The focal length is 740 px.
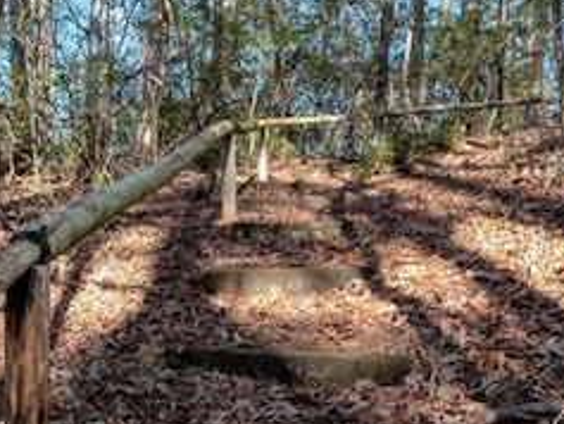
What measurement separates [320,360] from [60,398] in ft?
3.87

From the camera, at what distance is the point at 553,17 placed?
12.0 metres

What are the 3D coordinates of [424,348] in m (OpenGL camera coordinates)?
(0.67, -0.67, -3.60)

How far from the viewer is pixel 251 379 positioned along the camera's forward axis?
337 centimetres

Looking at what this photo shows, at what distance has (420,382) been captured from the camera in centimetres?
331

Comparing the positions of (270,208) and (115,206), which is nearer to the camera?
(115,206)

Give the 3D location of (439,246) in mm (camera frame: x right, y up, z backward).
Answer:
(1028, -256, -5168)

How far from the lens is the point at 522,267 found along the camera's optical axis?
452 cm

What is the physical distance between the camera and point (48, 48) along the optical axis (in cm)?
721

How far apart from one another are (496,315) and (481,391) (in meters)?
0.82

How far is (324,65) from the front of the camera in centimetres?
1073

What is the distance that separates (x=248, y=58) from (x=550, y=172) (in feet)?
11.4

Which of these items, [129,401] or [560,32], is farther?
[560,32]

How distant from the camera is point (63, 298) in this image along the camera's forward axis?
4.26 metres

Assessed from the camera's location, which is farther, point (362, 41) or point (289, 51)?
point (362, 41)

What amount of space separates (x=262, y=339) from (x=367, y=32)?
1229 cm

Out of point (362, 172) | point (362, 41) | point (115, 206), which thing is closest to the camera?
point (115, 206)

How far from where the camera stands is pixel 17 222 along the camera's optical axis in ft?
18.5

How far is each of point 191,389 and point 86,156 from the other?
3.59 meters

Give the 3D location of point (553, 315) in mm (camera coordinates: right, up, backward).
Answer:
(1324, -534, -3848)

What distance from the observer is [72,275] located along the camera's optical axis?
184 inches

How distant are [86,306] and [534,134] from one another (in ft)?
21.6

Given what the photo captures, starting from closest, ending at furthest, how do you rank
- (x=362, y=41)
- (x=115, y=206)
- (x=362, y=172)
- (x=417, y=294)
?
(x=115, y=206)
(x=417, y=294)
(x=362, y=172)
(x=362, y=41)
